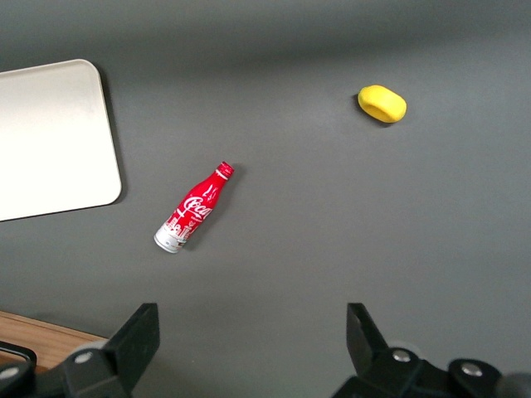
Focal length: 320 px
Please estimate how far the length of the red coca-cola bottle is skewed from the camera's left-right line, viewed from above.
50 degrees.
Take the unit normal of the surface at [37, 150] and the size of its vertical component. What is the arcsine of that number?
89 degrees.
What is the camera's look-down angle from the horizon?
85 degrees.
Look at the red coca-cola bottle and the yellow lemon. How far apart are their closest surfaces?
24.6 centimeters.
